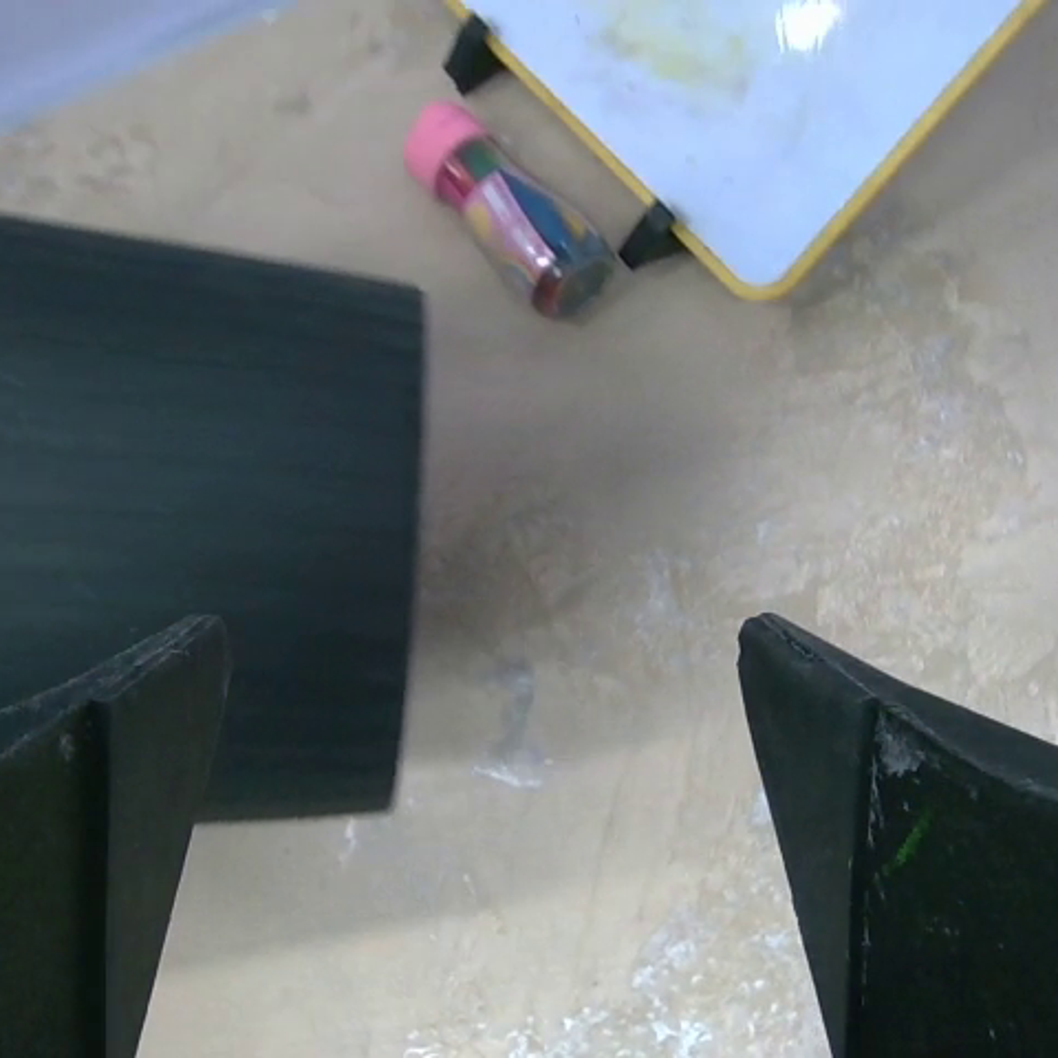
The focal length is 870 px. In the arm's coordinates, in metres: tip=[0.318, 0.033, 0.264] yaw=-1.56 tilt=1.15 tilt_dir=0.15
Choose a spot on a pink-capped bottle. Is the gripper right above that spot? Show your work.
Pink-capped bottle: pixel (545, 247)
Going straight down, the gripper lands at: (650, 705)
Offset right in the image: about -0.031 m
Offset up in the image: about 0.198 m
Image right, in the arm's axes = (cos(yaw), sin(yaw)) = (cos(-1.56), sin(-1.56)) = (0.011, -1.000)
Image up, in the arm's axes = (-sin(yaw), cos(yaw)) = (1.000, 0.011)
Move = offset right * image right + offset up * image up = -0.031 * (0.011, -1.000) + 0.198 * (1.000, 0.011) = (0.198, 0.033) m
Target = tip + move = (0.318, 0.033) + (0.198, 0.033) = (0.516, 0.066) m
Length of the move = sqrt(0.198^2 + 0.033^2) = 0.201 m
Lined up (within 0.02 m)? 0.201 >= 0.02, so no
